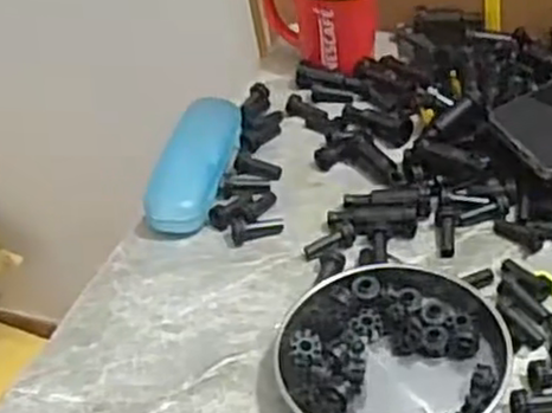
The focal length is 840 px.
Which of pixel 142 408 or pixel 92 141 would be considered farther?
pixel 92 141

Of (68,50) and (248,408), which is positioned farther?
(68,50)

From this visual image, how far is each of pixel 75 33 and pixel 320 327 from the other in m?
1.164

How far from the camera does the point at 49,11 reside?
152.9cm

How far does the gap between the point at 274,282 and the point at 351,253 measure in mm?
58

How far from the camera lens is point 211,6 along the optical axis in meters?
1.610

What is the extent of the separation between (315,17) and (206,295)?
0.306 metres

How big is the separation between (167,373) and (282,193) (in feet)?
0.628

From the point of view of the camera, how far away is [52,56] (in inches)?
60.94

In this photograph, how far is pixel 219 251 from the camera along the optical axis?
627 millimetres

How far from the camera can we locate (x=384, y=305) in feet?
1.795

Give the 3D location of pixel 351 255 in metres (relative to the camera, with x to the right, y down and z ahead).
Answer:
(0.054, 0.035, 0.602)

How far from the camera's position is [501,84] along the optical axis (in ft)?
2.299

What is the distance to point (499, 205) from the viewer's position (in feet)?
2.024

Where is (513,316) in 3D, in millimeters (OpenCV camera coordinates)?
(155, 72, 539)

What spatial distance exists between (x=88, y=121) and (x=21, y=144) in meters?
0.126

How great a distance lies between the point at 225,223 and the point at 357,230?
10.0 centimetres

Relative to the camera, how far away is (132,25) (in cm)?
158.8

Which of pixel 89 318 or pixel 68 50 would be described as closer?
pixel 89 318

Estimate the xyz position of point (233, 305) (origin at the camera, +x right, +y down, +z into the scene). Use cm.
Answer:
(-2.8, 6.8, 58.7)

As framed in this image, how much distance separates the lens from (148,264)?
2.051 feet

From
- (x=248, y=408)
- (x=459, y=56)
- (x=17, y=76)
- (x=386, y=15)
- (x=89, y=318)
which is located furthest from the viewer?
(x=17, y=76)

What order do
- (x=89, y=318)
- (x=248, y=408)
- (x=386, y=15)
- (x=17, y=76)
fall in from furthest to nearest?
(x=17, y=76) > (x=386, y=15) > (x=89, y=318) > (x=248, y=408)
